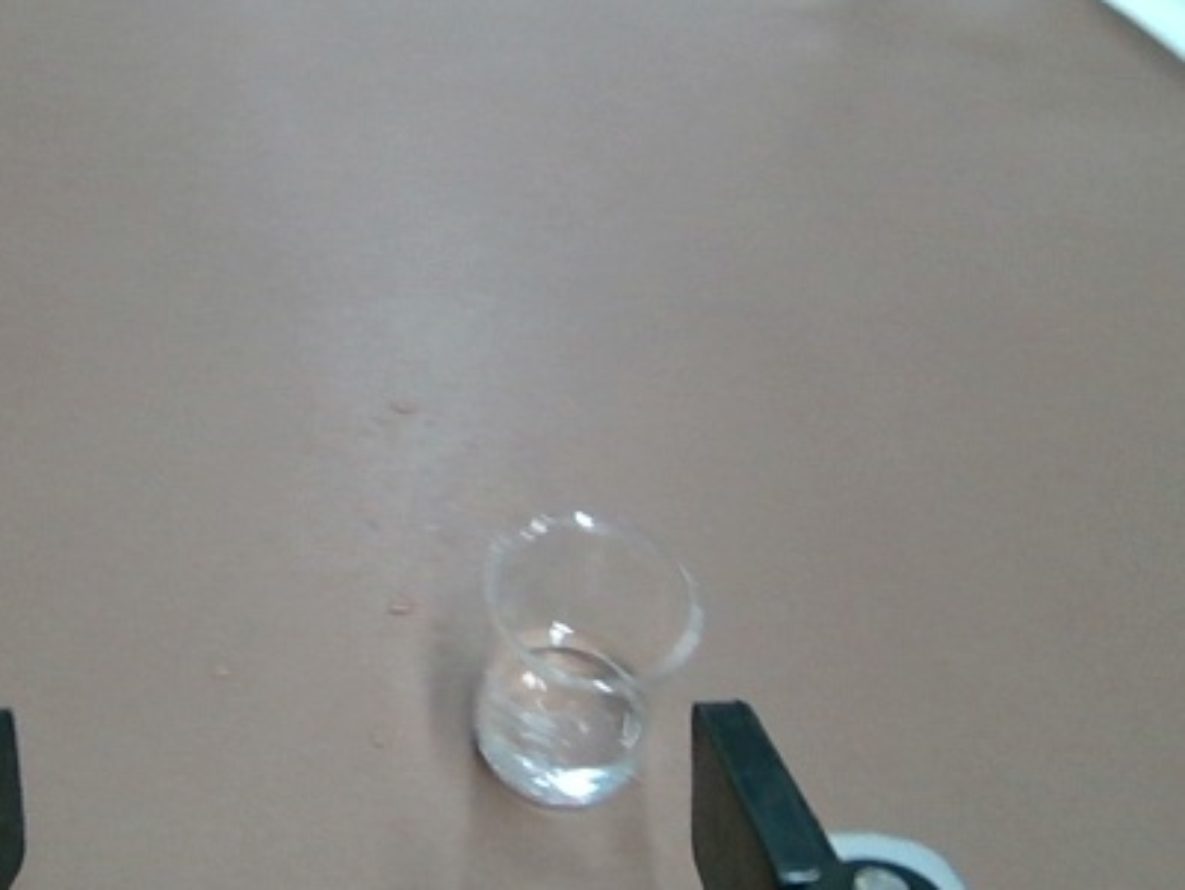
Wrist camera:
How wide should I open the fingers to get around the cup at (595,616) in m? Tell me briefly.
The physical width of the cup at (595,616) comes out to 0.052 m.
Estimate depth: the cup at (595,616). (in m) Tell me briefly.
From the viewpoint of this photo, the cup at (595,616) is 0.336 m away.
